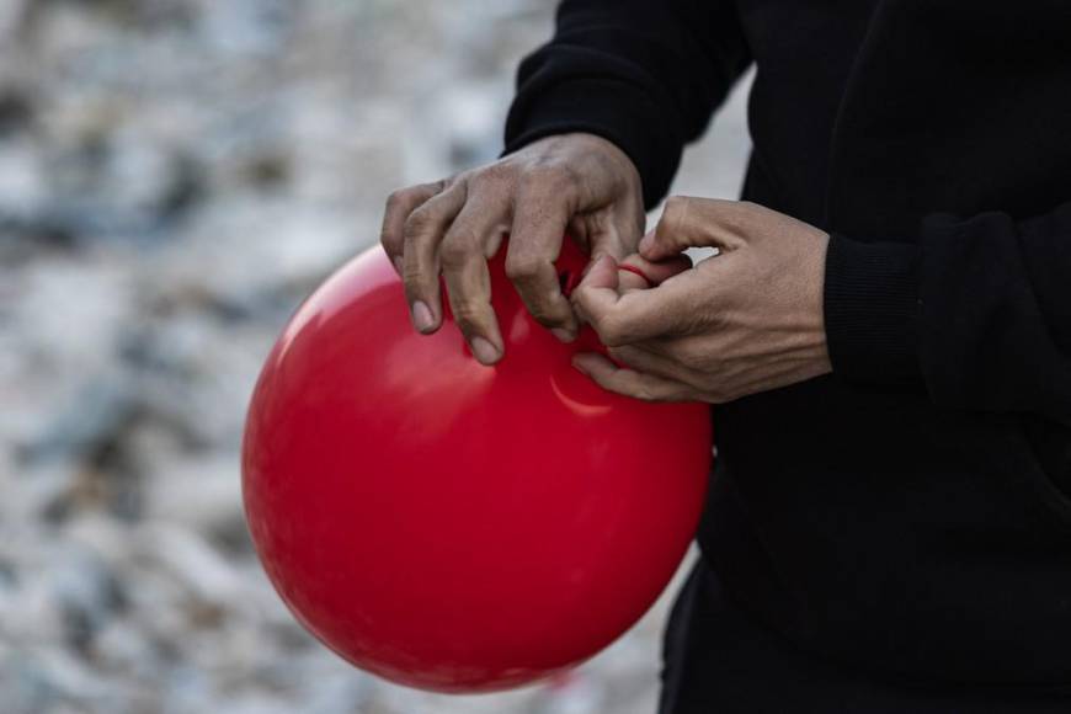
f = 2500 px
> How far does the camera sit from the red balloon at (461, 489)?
Around 43.8 inches.
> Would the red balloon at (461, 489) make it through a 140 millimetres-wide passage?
No.
